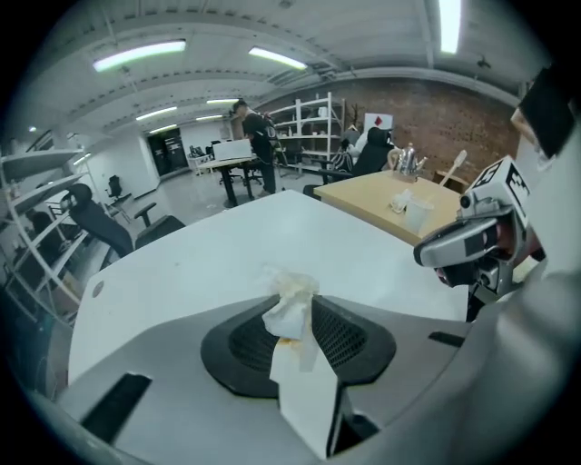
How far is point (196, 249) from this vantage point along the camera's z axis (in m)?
0.269

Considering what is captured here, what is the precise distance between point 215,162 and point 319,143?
295.7cm

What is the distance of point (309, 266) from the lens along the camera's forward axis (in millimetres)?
231

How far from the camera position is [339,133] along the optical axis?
2952mm

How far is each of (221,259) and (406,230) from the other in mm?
455

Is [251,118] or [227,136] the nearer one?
[251,118]

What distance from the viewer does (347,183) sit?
0.619m

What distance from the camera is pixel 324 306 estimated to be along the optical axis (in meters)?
0.084

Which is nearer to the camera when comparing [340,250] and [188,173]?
[340,250]

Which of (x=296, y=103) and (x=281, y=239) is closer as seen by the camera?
(x=281, y=239)

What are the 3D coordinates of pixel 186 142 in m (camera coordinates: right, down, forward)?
(-4.506, -3.713, 4.285)

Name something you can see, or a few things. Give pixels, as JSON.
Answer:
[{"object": "tissue", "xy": [289, 309]}]

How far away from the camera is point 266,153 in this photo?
1.866 metres

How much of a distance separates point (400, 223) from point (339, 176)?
0.665 m

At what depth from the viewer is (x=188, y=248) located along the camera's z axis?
0.889 ft

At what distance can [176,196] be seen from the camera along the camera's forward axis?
3000 mm

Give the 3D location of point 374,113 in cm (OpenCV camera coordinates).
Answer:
(175.1, -257.3, 219.5)

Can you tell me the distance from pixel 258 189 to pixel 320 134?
2106 mm
